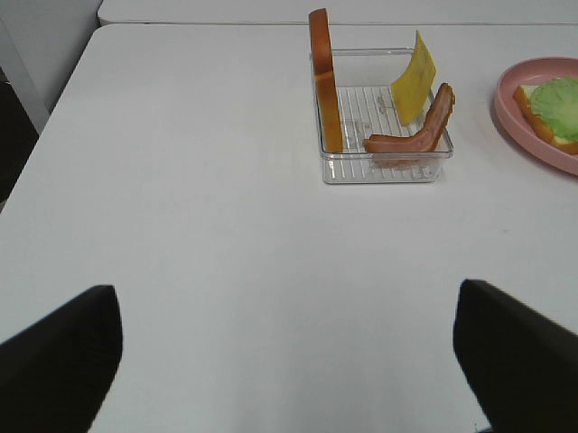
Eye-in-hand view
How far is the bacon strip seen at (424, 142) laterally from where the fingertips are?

Right: 15.7 cm

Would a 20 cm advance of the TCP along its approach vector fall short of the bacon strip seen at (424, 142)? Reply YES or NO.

YES

